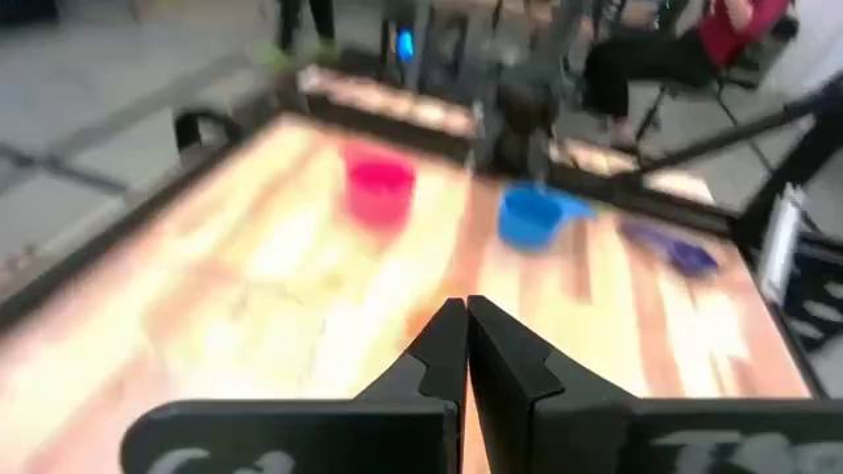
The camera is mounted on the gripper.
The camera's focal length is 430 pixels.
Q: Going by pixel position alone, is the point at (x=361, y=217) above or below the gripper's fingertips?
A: Above.
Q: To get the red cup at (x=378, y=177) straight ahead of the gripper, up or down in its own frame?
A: Down.
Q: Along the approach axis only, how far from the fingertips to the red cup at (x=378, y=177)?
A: 43.3 centimetres.
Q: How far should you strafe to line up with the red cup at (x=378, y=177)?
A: Left 7.1 centimetres.
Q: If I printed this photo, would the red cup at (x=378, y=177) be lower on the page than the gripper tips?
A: No.
